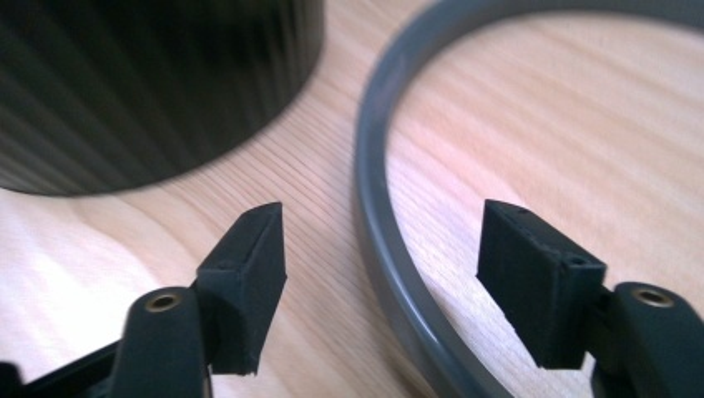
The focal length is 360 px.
[INFO] distance from camera to the surface at [268, 120] (inches): 6.2
[INFO] measured distance the surface at [60, 110] to the surface at [266, 305] (inches): 3.4
[INFO] the surface at [284, 120] camera distance (inches): 6.5
[INFO] farther one between the surface at [596, 237] and the surface at [60, 110]: surface at [596, 237]
[INFO] the surface at [266, 305] camera depth (inches): 3.1
[INFO] true distance the surface at [284, 120] to the surface at [178, 121] (inches): 2.0
[INFO] the surface at [178, 121] depth (from camera) (inches): 4.9
[INFO] the surface at [578, 136] depth from viewpoint (inches): 6.3
